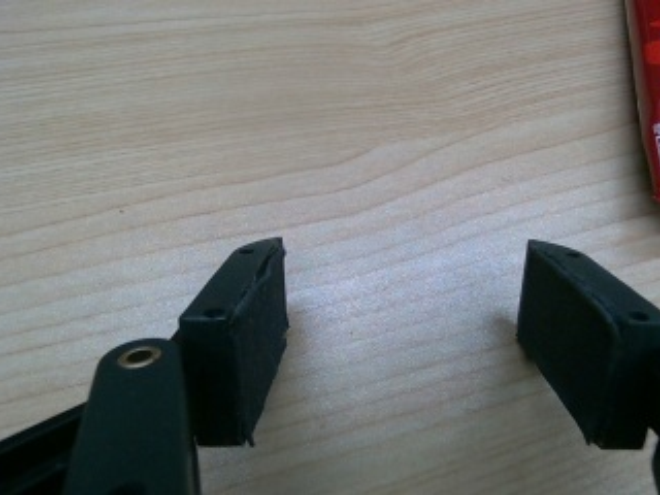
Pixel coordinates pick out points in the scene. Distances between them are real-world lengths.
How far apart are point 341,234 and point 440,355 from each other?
4.2cm

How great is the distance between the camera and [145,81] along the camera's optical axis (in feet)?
0.519

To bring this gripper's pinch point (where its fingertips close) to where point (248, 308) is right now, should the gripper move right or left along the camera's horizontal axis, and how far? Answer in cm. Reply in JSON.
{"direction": "left", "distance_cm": 3.0}

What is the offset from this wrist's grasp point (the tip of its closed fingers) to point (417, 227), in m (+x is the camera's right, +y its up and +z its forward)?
(0.007, 0.013, 0.010)

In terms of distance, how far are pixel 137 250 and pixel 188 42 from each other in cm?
8.8

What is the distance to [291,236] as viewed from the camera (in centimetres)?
12.4

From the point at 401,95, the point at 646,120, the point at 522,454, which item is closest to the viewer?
the point at 522,454

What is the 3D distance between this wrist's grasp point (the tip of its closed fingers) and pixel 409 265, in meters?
0.007

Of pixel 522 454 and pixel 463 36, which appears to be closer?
pixel 522 454

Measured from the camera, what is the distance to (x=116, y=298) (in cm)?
11.8

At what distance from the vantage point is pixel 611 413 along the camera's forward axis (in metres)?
0.064

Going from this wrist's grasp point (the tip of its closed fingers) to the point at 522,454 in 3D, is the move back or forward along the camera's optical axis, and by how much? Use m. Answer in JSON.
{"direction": "back", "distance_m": 0.020}

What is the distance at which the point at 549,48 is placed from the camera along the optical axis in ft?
0.518

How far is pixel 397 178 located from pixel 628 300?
76 millimetres

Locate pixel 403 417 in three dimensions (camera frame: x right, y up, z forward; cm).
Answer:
(1.6, -3.8, 9.9)

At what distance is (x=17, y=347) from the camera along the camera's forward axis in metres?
0.113

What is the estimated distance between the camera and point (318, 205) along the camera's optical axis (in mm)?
128

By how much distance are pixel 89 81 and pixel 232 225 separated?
8.3 centimetres

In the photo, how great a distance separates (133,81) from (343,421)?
133mm

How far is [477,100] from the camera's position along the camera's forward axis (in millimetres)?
146

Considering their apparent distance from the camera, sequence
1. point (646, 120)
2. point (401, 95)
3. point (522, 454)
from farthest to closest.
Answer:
point (401, 95)
point (646, 120)
point (522, 454)

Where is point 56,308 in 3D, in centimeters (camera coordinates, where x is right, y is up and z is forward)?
(-6.9, -1.5, 11.7)

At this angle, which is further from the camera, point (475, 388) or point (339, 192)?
point (339, 192)

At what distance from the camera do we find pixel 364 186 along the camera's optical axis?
131 mm

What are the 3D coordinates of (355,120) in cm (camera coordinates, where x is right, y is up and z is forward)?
(0.9, 4.1, 14.4)

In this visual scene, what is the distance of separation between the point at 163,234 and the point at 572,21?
6.54 inches

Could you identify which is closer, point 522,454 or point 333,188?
point 522,454
